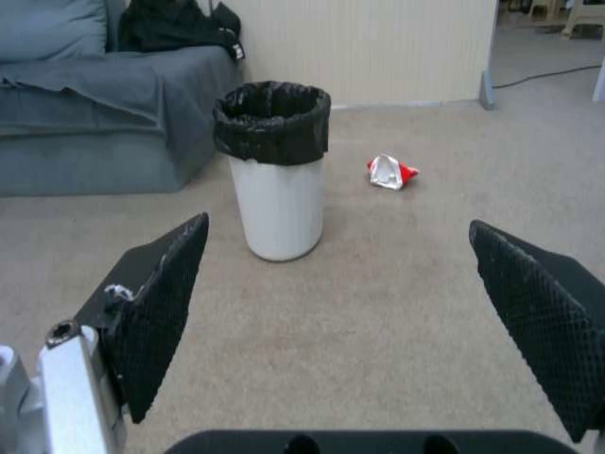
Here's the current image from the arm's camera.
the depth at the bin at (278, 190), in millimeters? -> Roughly 640 mm.
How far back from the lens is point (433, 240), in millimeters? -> It's 729 mm away.
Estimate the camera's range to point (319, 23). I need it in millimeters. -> Roughly 1483 mm from the viewpoint.
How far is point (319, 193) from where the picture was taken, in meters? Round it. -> Looks like 0.70 m.
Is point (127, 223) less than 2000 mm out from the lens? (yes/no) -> yes
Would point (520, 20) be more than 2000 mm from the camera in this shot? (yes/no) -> yes
